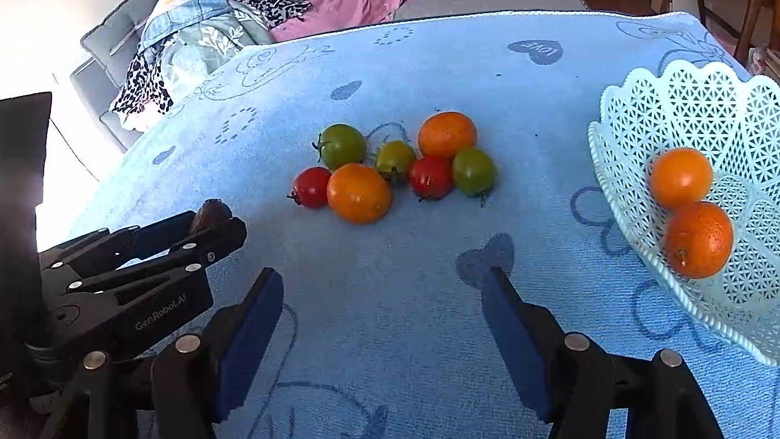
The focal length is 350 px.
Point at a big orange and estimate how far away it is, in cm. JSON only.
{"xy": [359, 195], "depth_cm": 20.5}
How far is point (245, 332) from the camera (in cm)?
8.3
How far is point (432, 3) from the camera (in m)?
1.815
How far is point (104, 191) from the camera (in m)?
0.350
